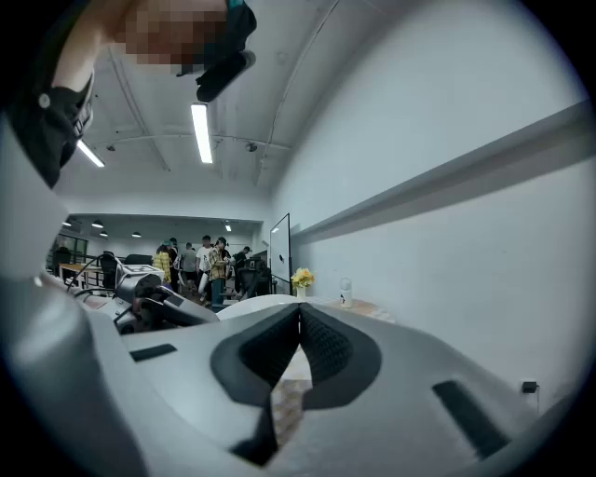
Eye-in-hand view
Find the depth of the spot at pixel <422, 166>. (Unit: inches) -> 20.1 inches from the camera.
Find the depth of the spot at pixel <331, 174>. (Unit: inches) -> 48.8 inches from the camera.
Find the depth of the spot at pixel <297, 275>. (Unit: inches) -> 32.1 inches from the camera.
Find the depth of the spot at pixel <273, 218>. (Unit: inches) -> 128.3 inches from the camera.
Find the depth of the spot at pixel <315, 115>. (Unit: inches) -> 60.4 inches from the camera.
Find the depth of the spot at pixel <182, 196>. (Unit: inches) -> 109.1 inches from the camera.
